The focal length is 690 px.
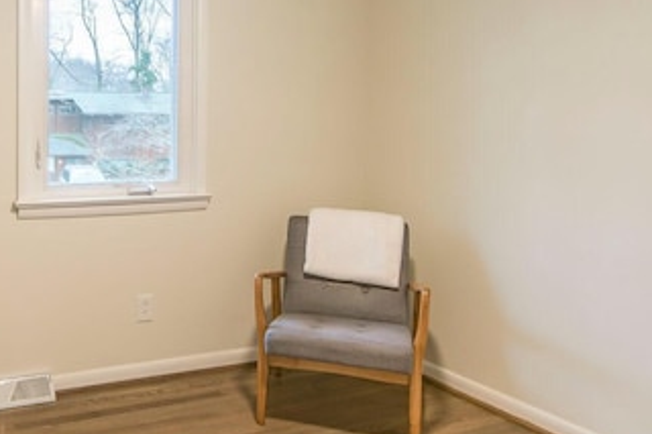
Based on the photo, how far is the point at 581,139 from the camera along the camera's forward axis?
2956 millimetres

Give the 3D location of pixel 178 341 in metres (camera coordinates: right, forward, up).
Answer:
(-0.75, 3.49, -0.62)

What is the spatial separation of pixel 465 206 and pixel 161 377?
169 centimetres

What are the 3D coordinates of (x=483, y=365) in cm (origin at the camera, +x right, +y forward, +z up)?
(70, 347, -67)

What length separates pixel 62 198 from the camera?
3058 mm

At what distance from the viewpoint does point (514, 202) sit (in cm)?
325

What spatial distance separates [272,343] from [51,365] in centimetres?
106

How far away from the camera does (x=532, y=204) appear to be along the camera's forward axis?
317cm

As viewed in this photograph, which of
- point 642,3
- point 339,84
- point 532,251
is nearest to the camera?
point 642,3

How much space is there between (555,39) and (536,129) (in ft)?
1.25

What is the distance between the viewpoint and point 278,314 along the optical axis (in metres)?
3.38

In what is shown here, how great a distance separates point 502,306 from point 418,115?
40.3 inches

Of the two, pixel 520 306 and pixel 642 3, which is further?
pixel 520 306

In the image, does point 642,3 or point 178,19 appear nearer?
point 642,3

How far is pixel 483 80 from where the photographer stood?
10.9 feet

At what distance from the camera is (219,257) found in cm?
356

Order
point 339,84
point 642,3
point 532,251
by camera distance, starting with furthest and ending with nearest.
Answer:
point 339,84
point 532,251
point 642,3

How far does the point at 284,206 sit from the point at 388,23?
1151 mm

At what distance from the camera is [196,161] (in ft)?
11.2

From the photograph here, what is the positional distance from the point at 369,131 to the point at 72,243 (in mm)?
1777

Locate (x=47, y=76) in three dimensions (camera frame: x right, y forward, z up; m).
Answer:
(-1.27, 2.98, 0.64)

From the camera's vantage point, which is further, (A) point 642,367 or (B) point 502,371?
(B) point 502,371

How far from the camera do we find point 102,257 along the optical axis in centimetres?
321
